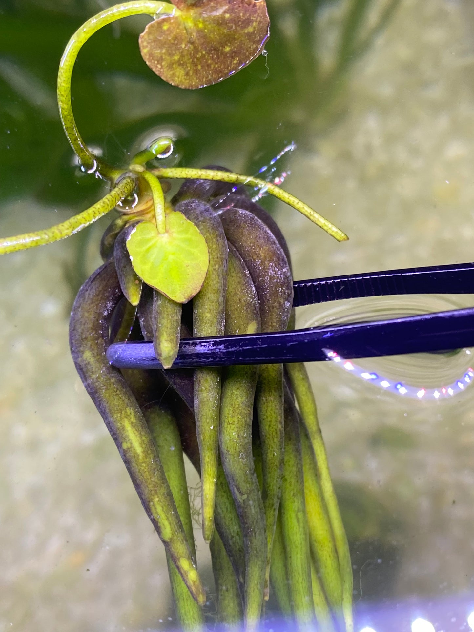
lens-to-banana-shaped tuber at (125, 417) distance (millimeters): 54
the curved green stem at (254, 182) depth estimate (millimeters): 61
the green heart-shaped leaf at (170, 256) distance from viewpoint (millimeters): 50
